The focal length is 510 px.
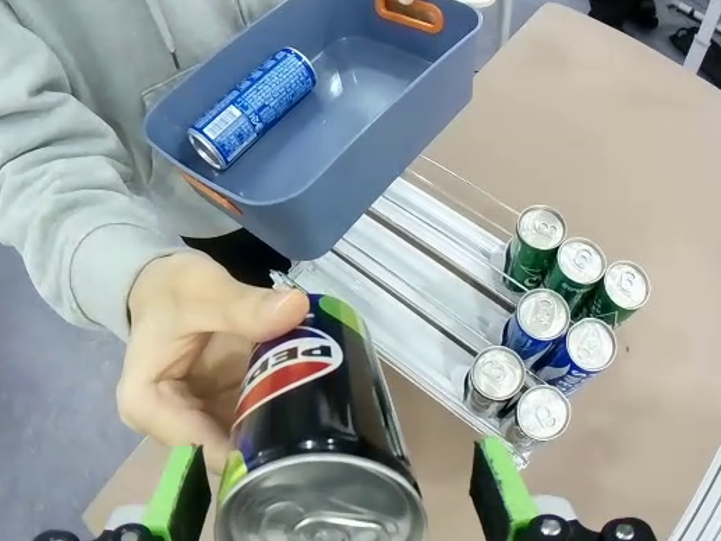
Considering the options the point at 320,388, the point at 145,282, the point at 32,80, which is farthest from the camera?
the point at 32,80

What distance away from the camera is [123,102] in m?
0.452

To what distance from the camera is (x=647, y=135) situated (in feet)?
2.267

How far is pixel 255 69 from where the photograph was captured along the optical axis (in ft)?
1.515

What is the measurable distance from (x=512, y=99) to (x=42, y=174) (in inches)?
26.43

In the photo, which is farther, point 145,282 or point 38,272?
point 38,272

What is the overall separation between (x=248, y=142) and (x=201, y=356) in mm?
280

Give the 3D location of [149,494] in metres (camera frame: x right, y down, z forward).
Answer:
(-0.269, 0.285, 0.559)

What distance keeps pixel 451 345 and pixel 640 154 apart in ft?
1.414

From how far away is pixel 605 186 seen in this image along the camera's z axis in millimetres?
662

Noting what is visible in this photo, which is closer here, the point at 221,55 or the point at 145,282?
the point at 145,282

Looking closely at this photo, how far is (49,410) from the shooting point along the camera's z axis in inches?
60.65

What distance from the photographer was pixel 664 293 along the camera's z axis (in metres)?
0.586

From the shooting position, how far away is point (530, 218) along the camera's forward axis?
0.499m

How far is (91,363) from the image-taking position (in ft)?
5.283

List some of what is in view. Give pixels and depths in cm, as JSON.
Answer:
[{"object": "black-and-silver can", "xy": [310, 428], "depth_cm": 11.2}]

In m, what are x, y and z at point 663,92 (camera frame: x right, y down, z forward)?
(0.527, -0.314, 0.727)

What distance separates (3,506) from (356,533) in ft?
6.616
